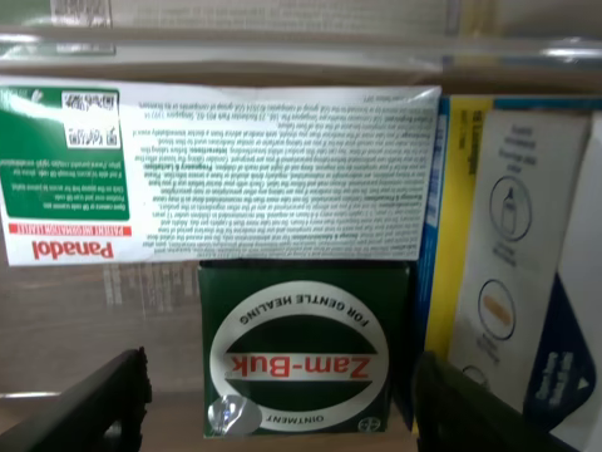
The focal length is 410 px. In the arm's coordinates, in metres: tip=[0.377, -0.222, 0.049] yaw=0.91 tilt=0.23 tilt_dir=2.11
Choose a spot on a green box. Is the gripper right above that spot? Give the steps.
Green box: pixel (302, 319)
Going straight down, the gripper lands at: (271, 315)
Error right in the image ≈ 0.010 m
Error up in the image ≈ -0.002 m
Image right, in the arm's axes = (cos(yaw), sin(yaw)) = (cos(0.91), sin(0.91)) = (0.614, 0.790)
Image up, in the arm's axes = (-sin(yaw), cos(yaw)) = (-0.790, 0.614)
Move = error right * image right + error up * image up = 0.010 * (0.614, 0.790) + (-0.002) * (-0.790, 0.614) = (0.008, 0.007) m
Target = tip + move = (0.377, -0.222) + (0.008, 0.007) = (0.385, -0.215) m
Length of the move = sqrt(0.008^2 + 0.007^2) = 0.011 m
Lined up (within 0.02 m)? 0.011 < 0.02, so yes
